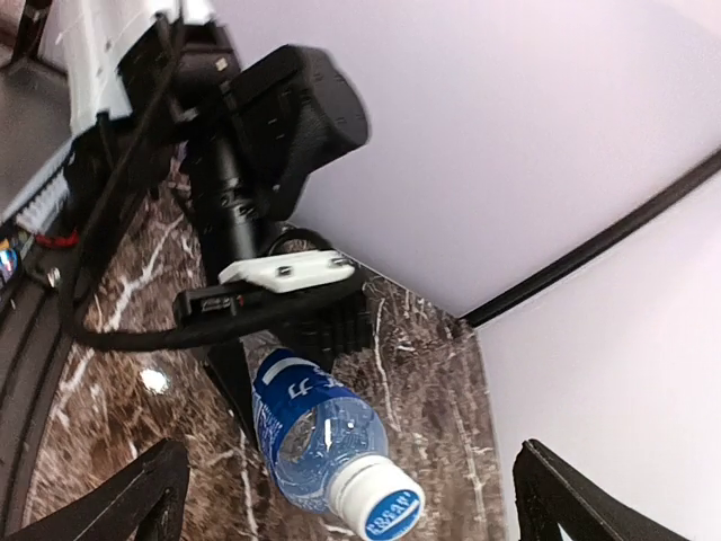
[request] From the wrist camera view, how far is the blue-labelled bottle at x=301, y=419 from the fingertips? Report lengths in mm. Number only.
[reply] 69
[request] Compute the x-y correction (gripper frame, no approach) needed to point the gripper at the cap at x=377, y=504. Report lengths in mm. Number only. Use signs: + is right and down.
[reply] (9, 37)
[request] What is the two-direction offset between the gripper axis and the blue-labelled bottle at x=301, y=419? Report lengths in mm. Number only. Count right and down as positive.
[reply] (-22, 38)
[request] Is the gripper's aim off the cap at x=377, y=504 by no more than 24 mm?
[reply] nope
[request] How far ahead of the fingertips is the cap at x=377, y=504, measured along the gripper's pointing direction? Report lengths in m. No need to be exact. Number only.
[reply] 0.01
